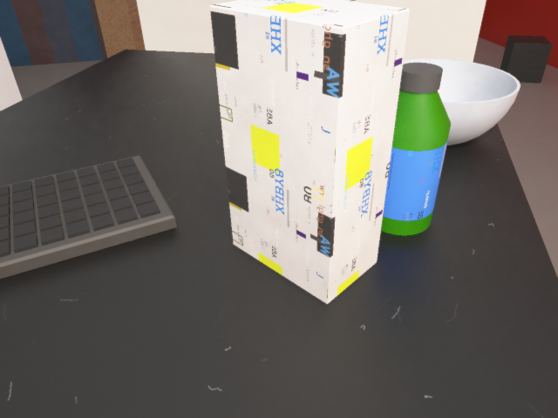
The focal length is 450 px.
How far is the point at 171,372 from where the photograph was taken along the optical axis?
0.262 metres

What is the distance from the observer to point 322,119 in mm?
237

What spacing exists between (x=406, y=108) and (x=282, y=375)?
200mm

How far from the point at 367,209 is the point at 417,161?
66 millimetres

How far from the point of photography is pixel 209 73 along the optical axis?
29.42 inches

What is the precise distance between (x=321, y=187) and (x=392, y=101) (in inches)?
2.63

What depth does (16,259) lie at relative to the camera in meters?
0.330

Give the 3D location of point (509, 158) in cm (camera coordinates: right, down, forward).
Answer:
(24.6, -5.4, 47.5)

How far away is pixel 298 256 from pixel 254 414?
10.5 centimetres

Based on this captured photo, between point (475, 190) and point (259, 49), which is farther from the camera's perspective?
point (475, 190)

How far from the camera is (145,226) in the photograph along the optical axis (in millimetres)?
365

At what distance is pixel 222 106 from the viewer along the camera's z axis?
293mm

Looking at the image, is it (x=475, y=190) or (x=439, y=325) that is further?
(x=475, y=190)

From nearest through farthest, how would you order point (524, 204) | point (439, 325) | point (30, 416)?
point (30, 416)
point (439, 325)
point (524, 204)

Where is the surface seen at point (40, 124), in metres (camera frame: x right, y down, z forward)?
(-0.311, -0.111, 0.580)

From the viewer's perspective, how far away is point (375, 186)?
0.949 feet

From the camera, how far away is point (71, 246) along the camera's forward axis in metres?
0.344

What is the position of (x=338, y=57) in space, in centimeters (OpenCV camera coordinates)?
(2.8, -7.3, 21.3)

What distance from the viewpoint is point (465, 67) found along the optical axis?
1.787 feet

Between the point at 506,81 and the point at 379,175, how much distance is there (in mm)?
310

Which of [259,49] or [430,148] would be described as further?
[430,148]

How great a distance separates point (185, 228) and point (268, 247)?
0.091 m

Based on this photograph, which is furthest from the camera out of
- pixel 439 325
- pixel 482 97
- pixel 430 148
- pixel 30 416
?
pixel 482 97
